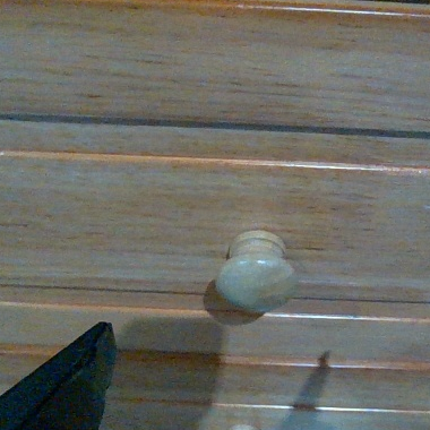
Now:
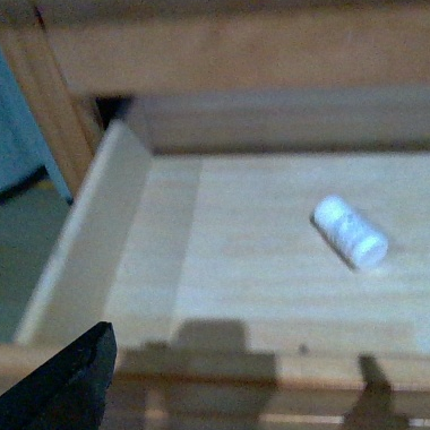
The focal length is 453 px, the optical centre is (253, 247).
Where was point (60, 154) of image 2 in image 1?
out of view
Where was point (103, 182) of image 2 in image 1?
out of view
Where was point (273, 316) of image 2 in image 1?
out of view
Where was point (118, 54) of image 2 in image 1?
out of view
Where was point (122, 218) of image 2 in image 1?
out of view
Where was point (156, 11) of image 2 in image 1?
out of view
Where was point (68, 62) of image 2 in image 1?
out of view
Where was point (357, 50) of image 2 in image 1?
out of view
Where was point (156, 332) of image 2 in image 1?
out of view
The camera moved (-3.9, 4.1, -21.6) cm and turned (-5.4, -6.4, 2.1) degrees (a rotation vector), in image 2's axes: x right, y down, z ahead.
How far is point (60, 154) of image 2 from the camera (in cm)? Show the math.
Match in image 1: out of view, so can't triangulate
Depth ≈ 35.3 cm
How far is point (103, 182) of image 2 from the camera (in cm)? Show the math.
Match in image 1: out of view, so can't triangulate
Depth ≈ 32.6 cm
